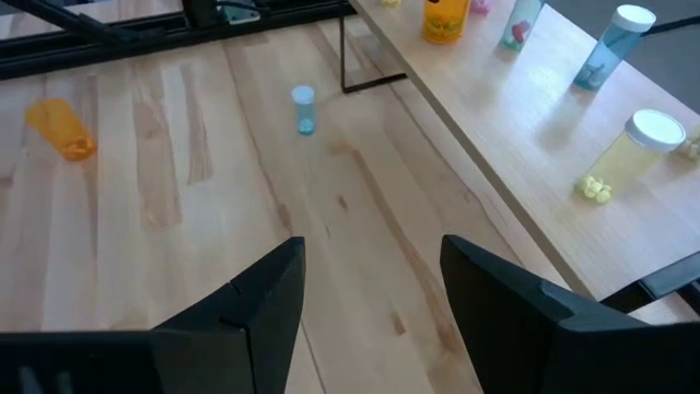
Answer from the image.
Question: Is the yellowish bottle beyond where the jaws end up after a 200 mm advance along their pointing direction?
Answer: no

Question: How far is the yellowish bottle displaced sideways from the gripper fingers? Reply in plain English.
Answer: The arm's lateral step to align the jaws with the yellowish bottle is 150 mm right.

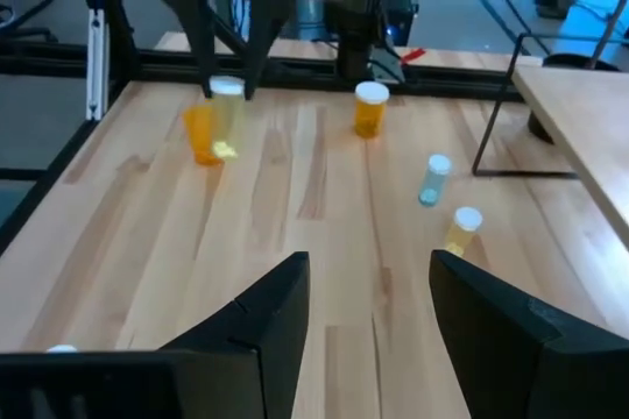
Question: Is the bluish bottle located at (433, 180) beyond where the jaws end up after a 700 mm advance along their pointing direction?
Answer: no

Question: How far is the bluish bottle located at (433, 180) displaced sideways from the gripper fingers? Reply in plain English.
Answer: The arm's lateral step to align the jaws with the bluish bottle located at (433, 180) is 93 mm right.

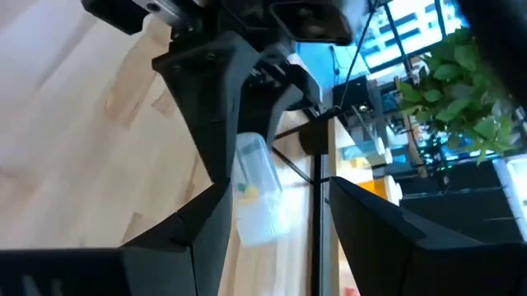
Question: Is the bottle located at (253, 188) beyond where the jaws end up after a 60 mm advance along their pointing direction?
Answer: no

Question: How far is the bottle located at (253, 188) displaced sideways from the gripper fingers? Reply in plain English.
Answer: The arm's lateral step to align the jaws with the bottle located at (253, 188) is 15 mm left.

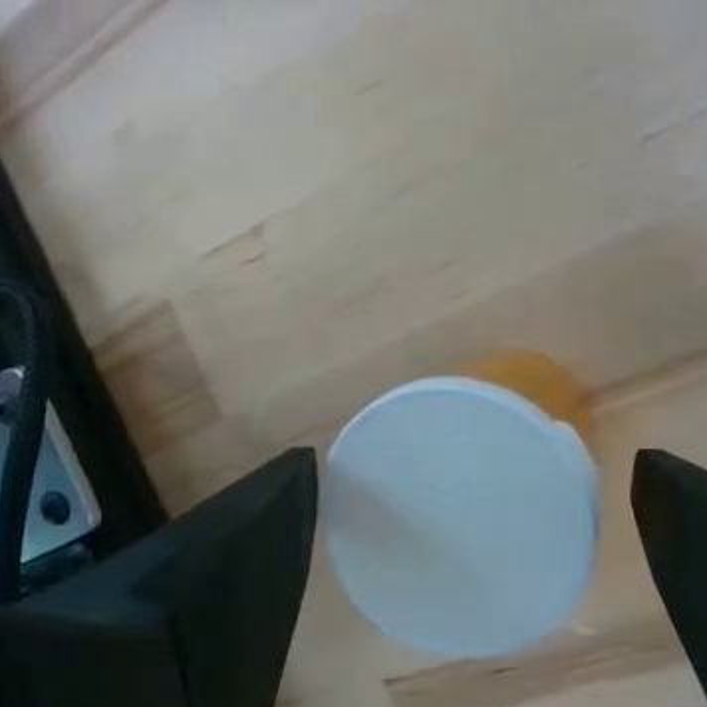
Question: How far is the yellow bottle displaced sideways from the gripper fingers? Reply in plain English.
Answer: The arm's lateral step to align the jaws with the yellow bottle is 3 mm left.

